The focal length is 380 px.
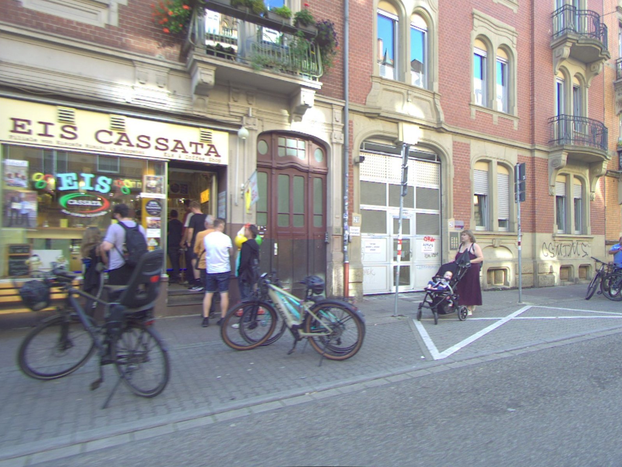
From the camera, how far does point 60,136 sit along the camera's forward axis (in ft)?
20.9

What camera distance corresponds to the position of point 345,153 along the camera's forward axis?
8.89 m

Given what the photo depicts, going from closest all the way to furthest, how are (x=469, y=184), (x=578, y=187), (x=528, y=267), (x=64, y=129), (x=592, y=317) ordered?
1. (x=64, y=129)
2. (x=592, y=317)
3. (x=469, y=184)
4. (x=528, y=267)
5. (x=578, y=187)

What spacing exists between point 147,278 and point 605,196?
57.1 ft

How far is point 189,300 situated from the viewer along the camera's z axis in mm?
7274

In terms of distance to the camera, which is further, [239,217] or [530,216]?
[530,216]

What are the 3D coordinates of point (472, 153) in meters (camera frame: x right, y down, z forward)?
(4.78, -2.28, 11.12)

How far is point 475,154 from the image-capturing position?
441 inches

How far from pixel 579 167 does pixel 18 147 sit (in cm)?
1653

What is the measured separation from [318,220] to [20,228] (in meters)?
5.68

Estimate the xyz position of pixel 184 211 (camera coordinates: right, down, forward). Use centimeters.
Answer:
(-269, -44, 827)

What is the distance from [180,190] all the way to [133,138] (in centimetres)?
552

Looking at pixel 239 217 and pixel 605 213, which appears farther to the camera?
pixel 605 213

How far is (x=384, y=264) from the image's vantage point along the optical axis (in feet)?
32.3

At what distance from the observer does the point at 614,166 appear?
15.1 meters

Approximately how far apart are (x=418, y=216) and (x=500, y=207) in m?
3.02

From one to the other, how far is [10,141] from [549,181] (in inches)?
566

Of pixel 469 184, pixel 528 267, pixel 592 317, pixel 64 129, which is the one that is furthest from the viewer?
pixel 528 267

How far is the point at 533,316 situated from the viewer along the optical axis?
23.4 ft

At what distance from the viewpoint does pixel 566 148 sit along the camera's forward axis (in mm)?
12350

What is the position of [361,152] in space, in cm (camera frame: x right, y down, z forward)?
(126, -193, 947)

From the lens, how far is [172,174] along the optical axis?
11882 millimetres

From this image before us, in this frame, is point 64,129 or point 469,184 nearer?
point 64,129
